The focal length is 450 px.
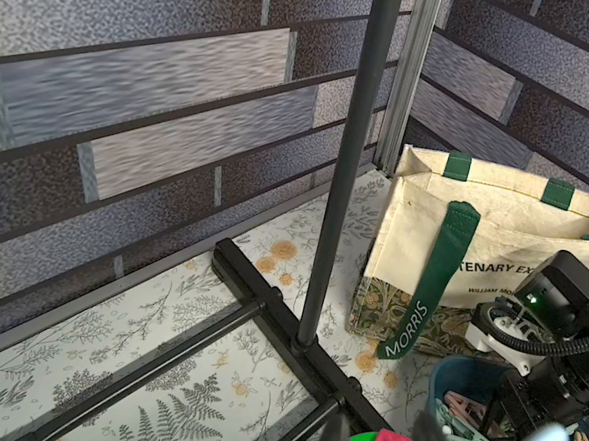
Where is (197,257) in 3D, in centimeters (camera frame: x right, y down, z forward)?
(-13.4, 4.7, 71.0)

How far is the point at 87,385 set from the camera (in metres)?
0.56

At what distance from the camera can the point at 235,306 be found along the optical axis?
25.90 inches

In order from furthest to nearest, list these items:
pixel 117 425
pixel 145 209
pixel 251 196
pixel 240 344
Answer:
pixel 251 196 > pixel 145 209 > pixel 240 344 > pixel 117 425

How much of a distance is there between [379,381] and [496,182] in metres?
0.31

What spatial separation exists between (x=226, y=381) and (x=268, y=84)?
38.0 cm

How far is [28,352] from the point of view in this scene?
58.6 cm

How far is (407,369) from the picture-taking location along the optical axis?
61.3 centimetres

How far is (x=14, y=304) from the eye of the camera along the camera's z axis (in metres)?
0.62

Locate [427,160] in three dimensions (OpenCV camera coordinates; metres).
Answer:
(0.180, -0.076, 0.585)

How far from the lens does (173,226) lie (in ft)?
2.35

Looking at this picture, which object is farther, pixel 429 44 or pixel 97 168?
pixel 429 44

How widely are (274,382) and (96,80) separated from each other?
1.247ft

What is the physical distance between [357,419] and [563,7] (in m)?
0.61

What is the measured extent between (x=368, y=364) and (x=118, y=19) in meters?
0.48

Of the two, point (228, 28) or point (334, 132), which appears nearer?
point (228, 28)

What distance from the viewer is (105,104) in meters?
0.54

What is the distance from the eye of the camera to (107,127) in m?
0.56

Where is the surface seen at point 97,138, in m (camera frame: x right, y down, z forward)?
(-0.217, -0.090, 0.560)

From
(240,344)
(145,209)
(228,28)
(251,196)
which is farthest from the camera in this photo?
(251,196)

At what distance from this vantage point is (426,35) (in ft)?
2.63

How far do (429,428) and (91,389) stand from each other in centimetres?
54.4
